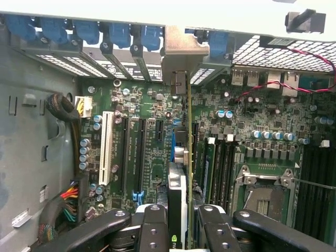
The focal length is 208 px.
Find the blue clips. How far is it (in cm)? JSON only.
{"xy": [121, 35], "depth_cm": 12.5}
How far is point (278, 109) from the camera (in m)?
0.24
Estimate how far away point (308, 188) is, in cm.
25.6
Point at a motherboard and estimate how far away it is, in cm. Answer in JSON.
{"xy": [141, 142], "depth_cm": 24.9}
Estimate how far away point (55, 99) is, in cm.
18.6
